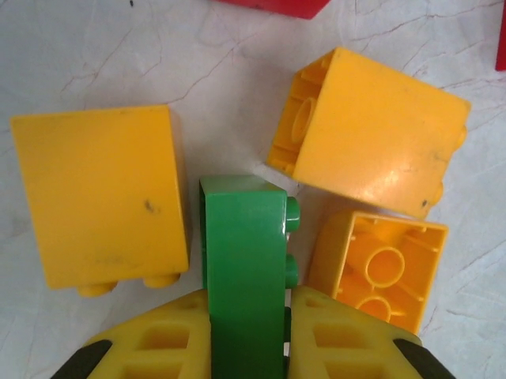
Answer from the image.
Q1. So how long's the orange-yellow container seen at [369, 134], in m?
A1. 0.047 m or so.

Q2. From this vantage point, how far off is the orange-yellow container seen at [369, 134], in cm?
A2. The orange-yellow container seen at [369, 134] sits about 7.3 cm away.

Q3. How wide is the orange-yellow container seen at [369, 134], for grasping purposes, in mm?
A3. Just about 31 mm.

